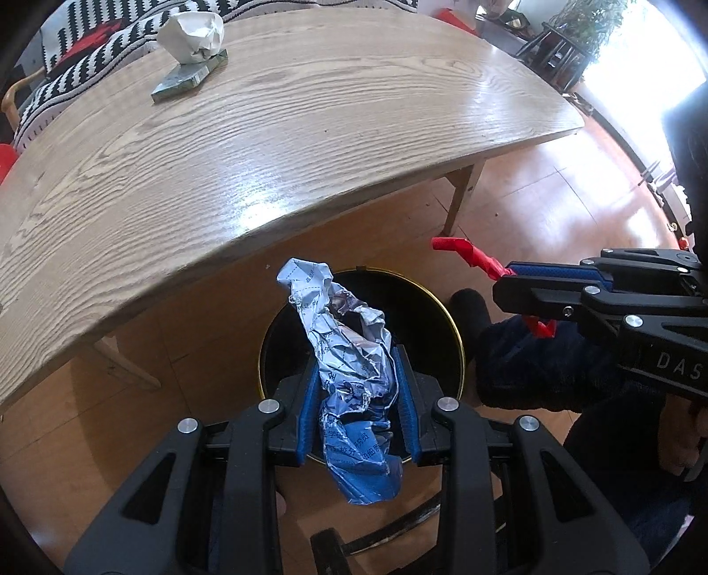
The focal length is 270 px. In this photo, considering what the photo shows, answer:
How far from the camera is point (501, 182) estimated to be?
31.66 inches

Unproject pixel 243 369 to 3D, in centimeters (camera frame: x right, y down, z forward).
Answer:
(-22.9, 17.0, 50.7)

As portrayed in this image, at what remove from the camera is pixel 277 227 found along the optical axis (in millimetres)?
138

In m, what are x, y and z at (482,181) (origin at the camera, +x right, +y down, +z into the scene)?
(0.425, -0.353, 0.789)

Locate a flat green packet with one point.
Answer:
[190, 77]

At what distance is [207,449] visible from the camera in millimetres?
61

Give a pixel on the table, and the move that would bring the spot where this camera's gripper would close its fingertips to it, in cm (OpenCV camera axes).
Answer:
(265, 155), offset (-5.7, -11.8, 2.1)

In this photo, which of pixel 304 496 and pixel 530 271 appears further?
pixel 304 496

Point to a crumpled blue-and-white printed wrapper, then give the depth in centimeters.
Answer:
[349,376], 10.2 centimeters

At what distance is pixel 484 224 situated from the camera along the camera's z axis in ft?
2.355

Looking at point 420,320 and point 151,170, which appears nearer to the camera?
point 151,170

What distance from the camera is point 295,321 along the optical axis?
331 mm

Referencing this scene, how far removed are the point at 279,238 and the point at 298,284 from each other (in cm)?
3.1

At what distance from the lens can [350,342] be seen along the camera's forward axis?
11.2cm

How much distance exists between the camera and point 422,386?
9.1 cm

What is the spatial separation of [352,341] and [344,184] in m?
0.089

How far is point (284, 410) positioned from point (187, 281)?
0.094 m

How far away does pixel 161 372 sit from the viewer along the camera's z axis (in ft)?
1.546

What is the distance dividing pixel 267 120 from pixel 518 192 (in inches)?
36.93

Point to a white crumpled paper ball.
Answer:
[192,35]
